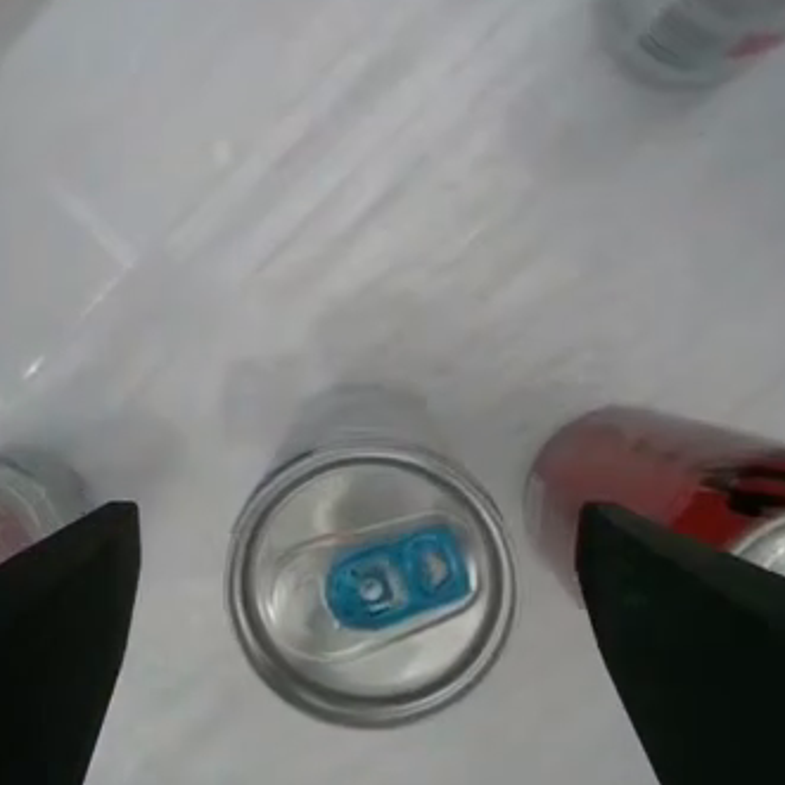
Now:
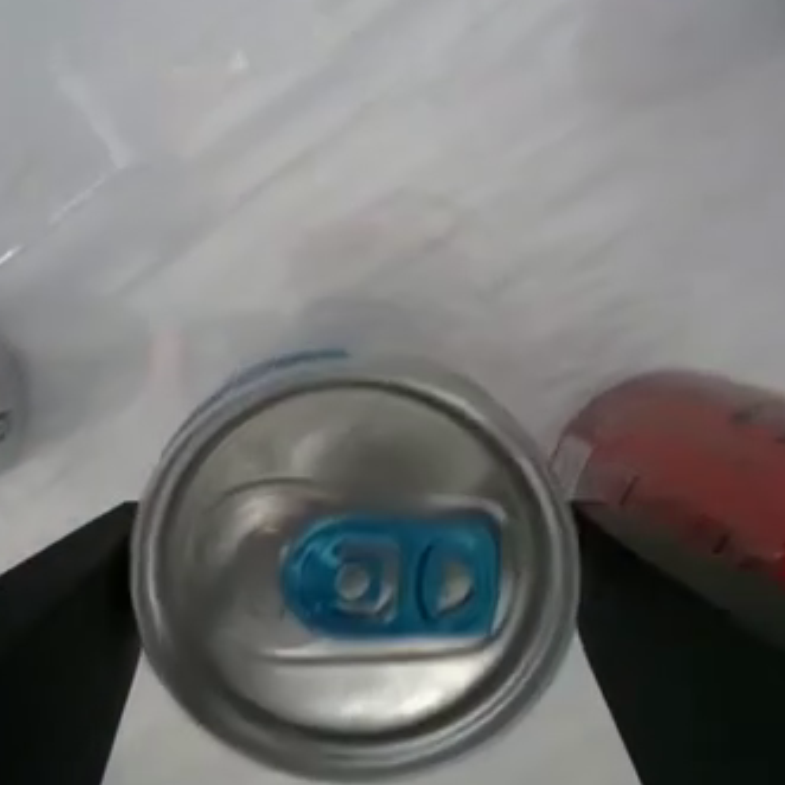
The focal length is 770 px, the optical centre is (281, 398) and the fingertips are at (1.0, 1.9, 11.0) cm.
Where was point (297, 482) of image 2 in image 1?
[321, 538]
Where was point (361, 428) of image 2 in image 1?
[353, 489]
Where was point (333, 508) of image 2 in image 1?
[347, 547]
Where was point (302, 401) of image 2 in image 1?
[312, 482]
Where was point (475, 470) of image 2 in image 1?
[429, 498]
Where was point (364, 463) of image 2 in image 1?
[359, 512]
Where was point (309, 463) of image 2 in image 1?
[325, 522]
